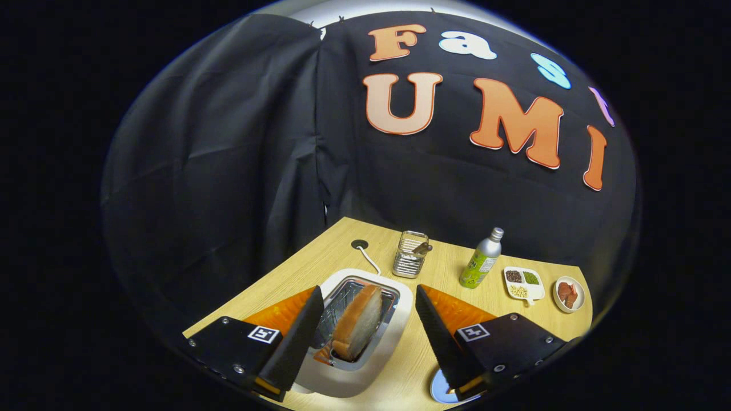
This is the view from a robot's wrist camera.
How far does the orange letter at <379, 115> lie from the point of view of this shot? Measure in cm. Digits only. 65.0
